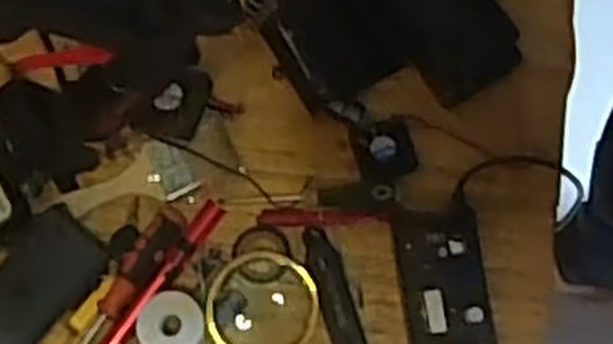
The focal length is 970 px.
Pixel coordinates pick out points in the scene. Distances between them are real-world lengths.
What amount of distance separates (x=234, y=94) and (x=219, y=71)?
0.075 feet

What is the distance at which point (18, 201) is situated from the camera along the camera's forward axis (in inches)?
31.63

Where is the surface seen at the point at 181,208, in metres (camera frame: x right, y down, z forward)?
(-0.104, 0.030, 0.815)

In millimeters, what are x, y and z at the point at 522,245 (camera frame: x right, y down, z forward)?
(184, 62, 826)

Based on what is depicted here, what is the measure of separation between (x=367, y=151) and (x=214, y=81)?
14.4cm

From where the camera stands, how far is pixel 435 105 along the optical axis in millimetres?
836

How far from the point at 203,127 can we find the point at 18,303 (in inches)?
8.23

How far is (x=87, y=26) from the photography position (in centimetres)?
55.7

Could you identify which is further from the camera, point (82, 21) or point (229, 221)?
point (229, 221)

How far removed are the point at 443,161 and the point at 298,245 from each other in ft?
0.466

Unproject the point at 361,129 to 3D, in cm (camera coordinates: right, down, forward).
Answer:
(4.7, -3.6, 83.2)

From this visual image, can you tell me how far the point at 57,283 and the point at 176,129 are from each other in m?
0.162

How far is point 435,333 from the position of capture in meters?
0.772

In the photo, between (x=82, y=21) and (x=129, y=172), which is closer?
(x=82, y=21)

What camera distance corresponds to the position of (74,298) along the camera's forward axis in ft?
2.673

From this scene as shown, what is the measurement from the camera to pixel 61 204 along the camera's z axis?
32.33 inches

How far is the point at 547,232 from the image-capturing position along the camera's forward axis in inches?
32.93

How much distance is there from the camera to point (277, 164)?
2.743 ft

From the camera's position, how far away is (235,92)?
2.756 feet

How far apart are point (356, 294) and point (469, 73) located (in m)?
0.214
